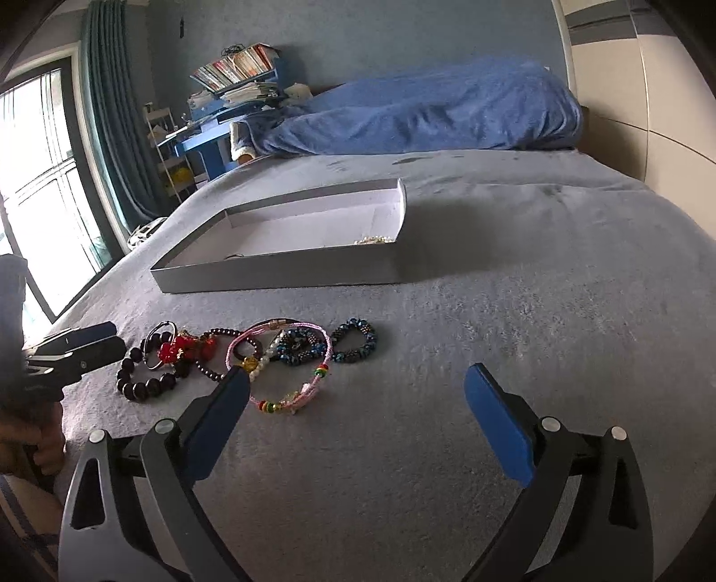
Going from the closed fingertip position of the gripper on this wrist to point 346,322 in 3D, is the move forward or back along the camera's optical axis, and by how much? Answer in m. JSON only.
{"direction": "forward", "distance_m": 0.066}

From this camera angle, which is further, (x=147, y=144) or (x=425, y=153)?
(x=147, y=144)

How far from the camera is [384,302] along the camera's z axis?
0.679 feet

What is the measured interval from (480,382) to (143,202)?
2285 mm

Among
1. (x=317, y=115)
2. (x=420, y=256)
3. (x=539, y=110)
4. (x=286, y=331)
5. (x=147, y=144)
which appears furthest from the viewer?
(x=147, y=144)

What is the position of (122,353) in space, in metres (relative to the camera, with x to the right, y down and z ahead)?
(-0.172, 0.044, 0.146)

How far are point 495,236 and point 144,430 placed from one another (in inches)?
14.11

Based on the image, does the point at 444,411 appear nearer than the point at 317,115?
Yes

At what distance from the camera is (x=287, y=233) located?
1.160 ft

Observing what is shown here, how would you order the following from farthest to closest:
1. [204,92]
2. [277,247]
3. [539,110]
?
[204,92], [539,110], [277,247]

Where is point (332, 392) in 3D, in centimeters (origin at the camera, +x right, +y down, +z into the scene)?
(-1.3, 5.6, 15.0)

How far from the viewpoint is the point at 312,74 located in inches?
53.66

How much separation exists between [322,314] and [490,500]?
0.17m

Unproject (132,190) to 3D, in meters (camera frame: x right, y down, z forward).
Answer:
(-1.620, -0.756, 1.412)

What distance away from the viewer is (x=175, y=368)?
0.17 metres

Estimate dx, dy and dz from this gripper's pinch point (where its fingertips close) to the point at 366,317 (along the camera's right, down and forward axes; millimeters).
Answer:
(7, -20, 69)

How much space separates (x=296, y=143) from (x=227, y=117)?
0.72 metres

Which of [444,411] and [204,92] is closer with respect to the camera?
[444,411]

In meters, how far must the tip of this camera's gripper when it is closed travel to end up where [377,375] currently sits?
0.03

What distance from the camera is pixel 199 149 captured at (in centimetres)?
151.4

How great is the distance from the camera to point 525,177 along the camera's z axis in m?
0.43

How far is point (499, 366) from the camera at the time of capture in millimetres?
140

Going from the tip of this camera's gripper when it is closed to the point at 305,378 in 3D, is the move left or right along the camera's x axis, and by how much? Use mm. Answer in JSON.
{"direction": "left", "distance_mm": 31}

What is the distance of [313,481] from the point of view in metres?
0.11

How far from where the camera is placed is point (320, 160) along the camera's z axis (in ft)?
2.81

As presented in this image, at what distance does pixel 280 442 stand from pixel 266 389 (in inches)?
1.59

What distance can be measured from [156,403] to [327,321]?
149mm
